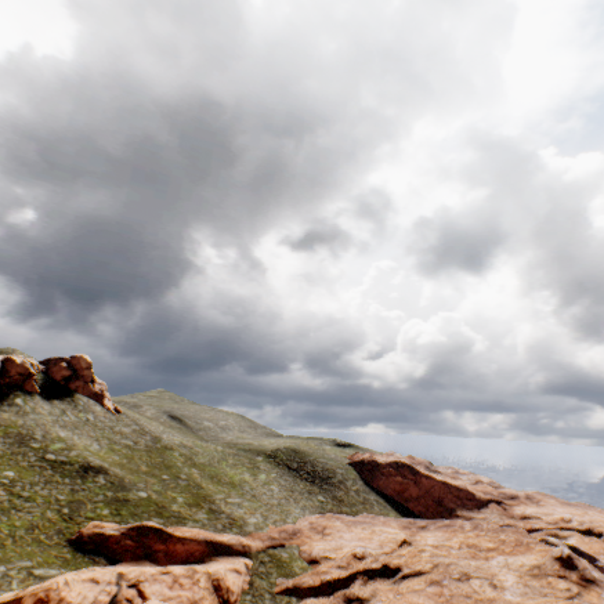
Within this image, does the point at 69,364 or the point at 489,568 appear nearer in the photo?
the point at 489,568

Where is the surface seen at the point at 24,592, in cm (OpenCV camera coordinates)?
(-2050, 2173, 3539)

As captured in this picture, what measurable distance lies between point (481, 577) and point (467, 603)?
5.38 metres

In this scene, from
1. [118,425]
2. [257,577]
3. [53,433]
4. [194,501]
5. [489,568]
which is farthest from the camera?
[118,425]

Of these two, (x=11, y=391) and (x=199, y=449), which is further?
(x=199, y=449)

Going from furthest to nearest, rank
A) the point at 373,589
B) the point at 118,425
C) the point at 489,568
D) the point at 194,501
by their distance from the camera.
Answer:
the point at 118,425
the point at 194,501
the point at 489,568
the point at 373,589

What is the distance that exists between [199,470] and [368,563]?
3098cm

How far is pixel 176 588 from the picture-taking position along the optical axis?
39584 mm

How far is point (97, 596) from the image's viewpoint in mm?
36015

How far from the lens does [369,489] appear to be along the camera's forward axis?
78281 mm

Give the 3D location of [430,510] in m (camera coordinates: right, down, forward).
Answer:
(22.48, 36.03, 75.65)

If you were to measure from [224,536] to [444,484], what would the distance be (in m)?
45.5

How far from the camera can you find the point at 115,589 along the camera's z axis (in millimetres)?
37213

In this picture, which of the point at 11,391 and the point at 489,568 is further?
the point at 11,391

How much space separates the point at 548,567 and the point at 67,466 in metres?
58.7

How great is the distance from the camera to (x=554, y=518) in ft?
238

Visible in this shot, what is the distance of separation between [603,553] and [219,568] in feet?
161

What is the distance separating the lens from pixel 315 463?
3159 inches

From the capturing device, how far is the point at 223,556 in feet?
158

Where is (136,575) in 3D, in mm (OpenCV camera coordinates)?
(-13777, 23237, 39351)

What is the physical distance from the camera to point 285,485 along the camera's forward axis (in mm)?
70915

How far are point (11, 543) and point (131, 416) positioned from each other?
3963 cm

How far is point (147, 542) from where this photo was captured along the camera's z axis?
4645 centimetres
